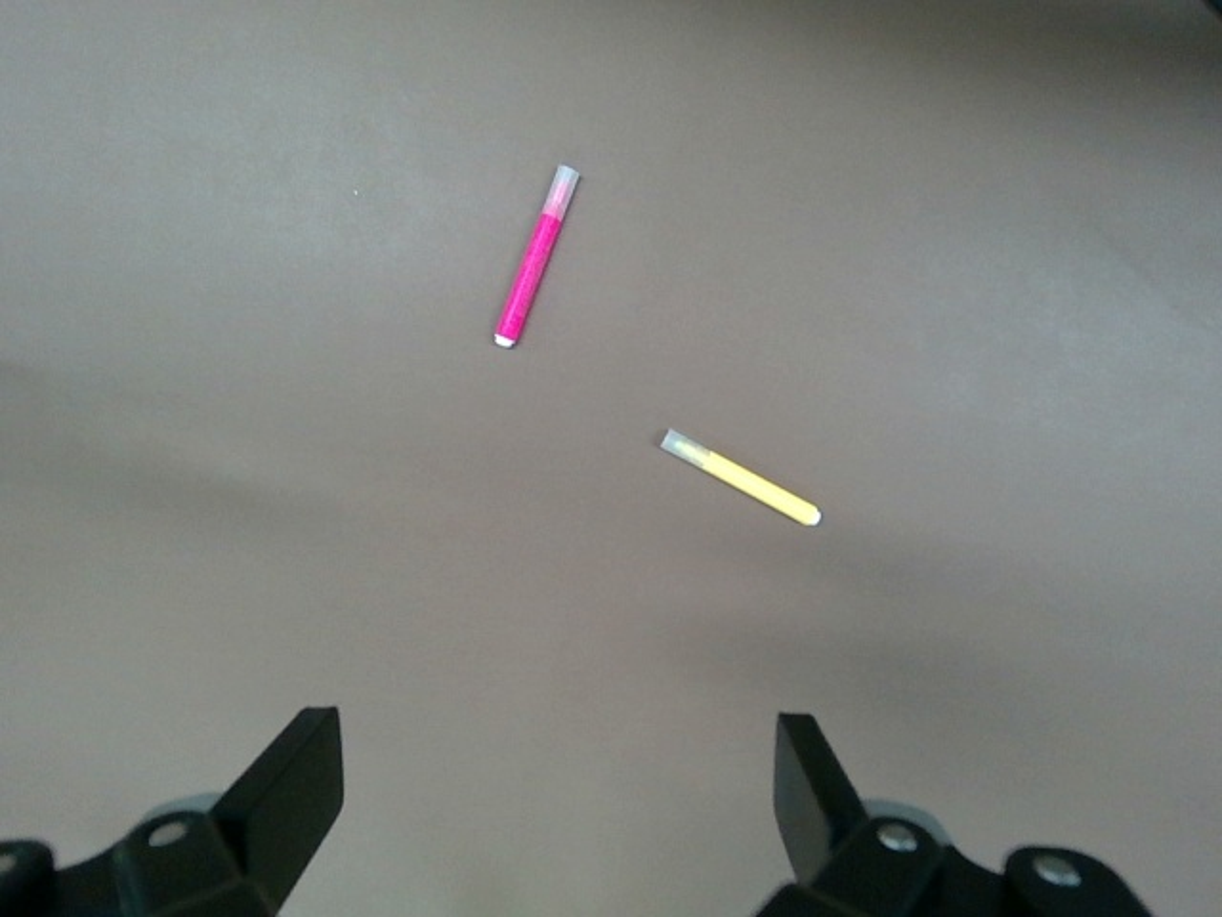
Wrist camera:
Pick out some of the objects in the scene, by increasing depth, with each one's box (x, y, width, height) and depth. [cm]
pink marker: [495, 164, 84, 184]; 53.9 cm
yellow marker: [661, 430, 160, 95]; 56.0 cm

